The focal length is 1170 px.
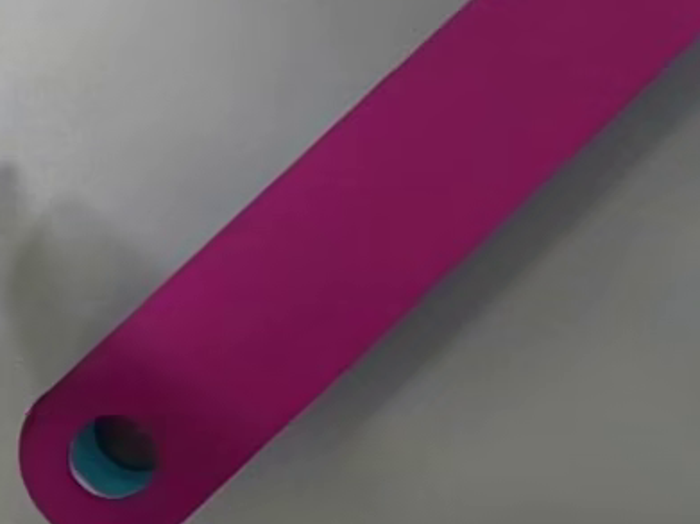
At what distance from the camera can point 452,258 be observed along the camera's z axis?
12.6 centimetres

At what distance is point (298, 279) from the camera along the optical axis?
0.411 ft

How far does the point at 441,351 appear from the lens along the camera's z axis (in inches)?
5.51

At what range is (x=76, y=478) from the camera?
4.86 inches

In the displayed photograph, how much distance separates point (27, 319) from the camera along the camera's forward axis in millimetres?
137

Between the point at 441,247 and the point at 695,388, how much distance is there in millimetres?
39

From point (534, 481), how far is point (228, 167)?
52mm

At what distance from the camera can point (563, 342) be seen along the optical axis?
0.462 ft

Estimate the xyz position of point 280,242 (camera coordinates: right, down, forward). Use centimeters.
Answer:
(-0.8, -0.2, 12.5)

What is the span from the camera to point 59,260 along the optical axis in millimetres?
137

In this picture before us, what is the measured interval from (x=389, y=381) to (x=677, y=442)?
0.036 m

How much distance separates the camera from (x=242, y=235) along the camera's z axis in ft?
0.410

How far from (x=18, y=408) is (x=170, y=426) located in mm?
23

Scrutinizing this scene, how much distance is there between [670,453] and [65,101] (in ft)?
0.274

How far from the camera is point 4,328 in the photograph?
136 mm

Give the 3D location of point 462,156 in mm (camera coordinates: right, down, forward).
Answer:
(12, -11, 126)

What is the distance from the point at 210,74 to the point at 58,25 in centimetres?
1.9

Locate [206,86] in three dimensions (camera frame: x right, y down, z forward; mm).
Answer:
(-17, -21, 138)
